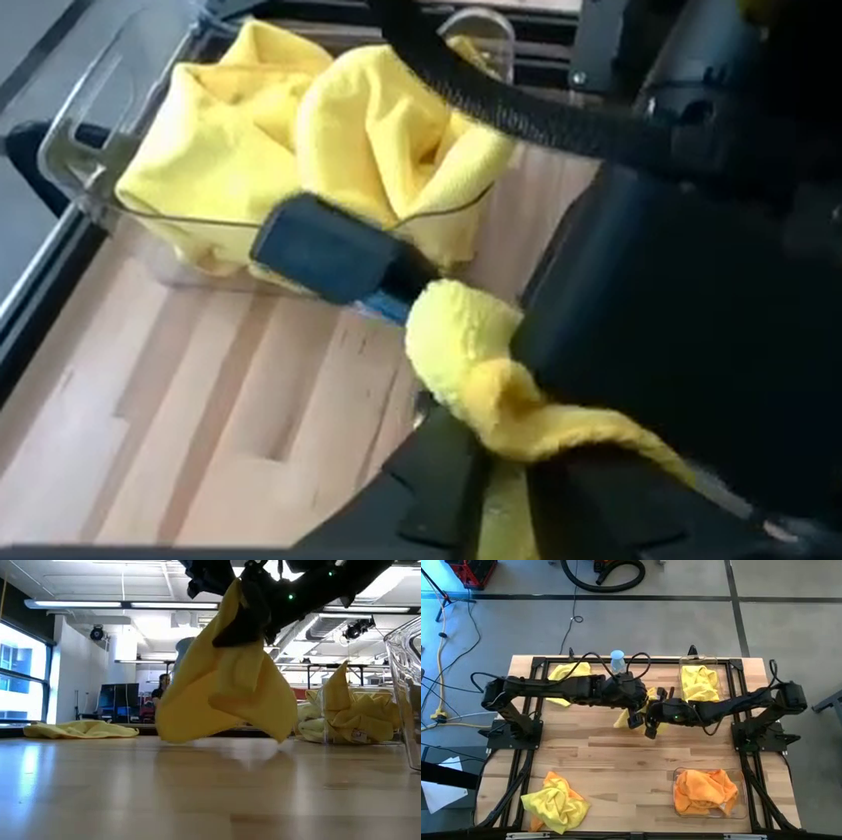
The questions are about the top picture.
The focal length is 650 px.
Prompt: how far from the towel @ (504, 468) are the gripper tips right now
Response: 0.015m

